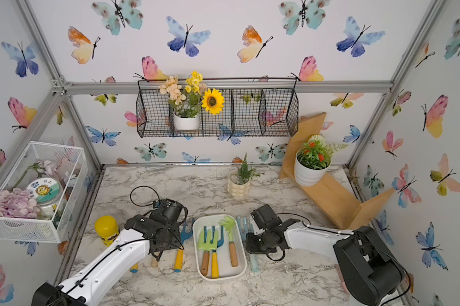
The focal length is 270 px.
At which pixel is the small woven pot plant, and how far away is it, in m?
(238, 180), 1.044 m
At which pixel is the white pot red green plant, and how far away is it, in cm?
(311, 164), 96.7 cm
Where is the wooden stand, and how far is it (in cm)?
(334, 197), 103.3 cm
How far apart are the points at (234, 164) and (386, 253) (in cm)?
83.5
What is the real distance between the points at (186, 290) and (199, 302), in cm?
5.8
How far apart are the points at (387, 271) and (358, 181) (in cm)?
82.2
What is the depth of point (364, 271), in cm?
49.2
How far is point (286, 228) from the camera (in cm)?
69.7
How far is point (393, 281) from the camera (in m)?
0.50
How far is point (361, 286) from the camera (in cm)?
49.5
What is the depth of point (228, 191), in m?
1.13
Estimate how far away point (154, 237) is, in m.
0.58
